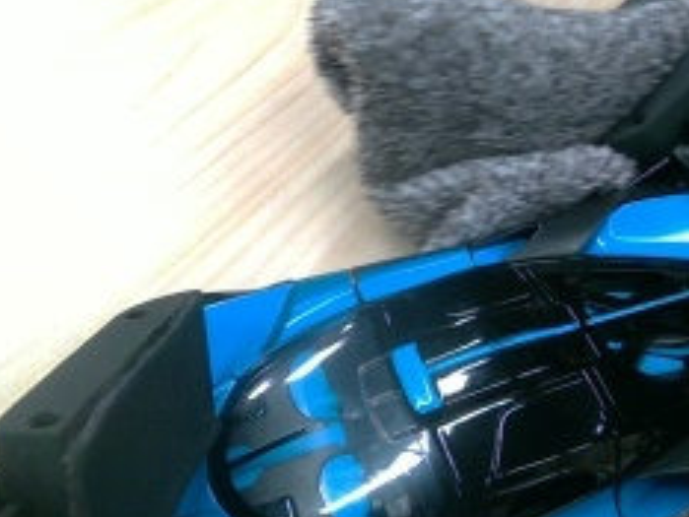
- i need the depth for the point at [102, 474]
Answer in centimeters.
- 6.4 cm.
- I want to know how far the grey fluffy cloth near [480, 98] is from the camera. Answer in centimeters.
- 12.9 cm.
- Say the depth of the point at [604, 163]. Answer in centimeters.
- 13.3 cm.
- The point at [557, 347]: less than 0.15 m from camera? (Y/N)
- Y.
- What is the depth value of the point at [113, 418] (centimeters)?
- 6.7 cm.
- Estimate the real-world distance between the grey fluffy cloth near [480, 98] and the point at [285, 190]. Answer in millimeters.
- 60 mm.
